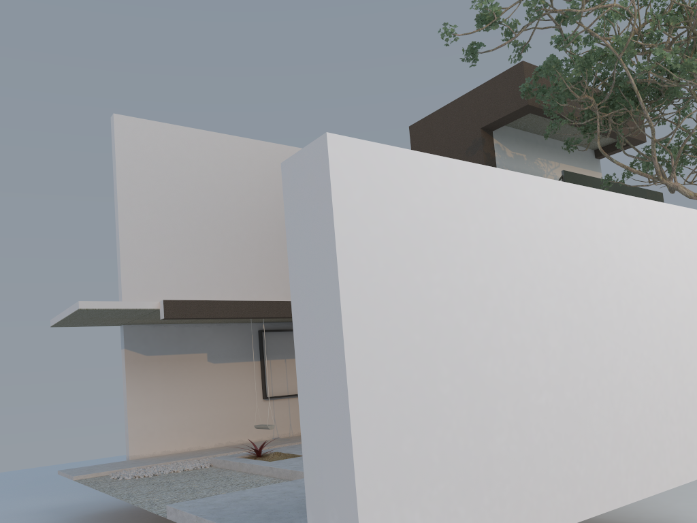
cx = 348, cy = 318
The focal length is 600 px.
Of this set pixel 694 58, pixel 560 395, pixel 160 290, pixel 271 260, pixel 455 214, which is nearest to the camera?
pixel 455 214

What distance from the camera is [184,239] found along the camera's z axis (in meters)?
10.7

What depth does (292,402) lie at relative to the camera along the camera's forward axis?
1152 centimetres

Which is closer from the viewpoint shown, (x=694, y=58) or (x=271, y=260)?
(x=694, y=58)

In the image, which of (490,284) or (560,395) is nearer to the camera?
(490,284)

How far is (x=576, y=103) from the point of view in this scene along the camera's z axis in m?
10.4

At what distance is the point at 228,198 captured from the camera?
37.0 ft

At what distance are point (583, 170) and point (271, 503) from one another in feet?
32.8

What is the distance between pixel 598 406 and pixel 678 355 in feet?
4.23

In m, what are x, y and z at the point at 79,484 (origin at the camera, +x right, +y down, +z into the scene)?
(-5.50, 3.40, 12.32)

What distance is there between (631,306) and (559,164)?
301 inches

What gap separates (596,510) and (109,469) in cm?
685

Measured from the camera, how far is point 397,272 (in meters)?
3.31

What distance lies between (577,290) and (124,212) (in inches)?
318

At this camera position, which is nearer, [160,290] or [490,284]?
[490,284]

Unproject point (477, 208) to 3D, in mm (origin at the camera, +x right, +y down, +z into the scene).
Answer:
(811, -689, 3779)

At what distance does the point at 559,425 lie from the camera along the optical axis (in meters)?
3.99

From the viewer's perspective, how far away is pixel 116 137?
10189 millimetres

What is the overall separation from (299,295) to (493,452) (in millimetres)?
1480

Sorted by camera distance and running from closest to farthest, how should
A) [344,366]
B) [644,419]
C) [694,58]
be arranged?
1. [344,366]
2. [644,419]
3. [694,58]

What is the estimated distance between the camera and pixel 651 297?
16.1ft

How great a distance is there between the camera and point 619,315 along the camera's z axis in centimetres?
458

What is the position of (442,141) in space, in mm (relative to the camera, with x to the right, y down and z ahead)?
(1720, -3252, 11044)
